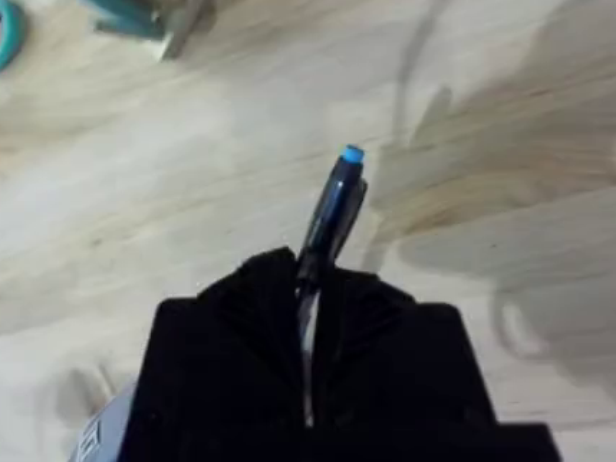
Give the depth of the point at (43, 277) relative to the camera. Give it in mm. 442 mm
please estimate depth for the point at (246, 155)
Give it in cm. 34.5 cm
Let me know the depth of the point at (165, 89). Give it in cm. 35.5 cm
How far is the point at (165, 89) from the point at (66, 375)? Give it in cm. 27.3 cm
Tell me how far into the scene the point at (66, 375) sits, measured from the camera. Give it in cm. 46.2 cm
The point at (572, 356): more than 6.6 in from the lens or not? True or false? True
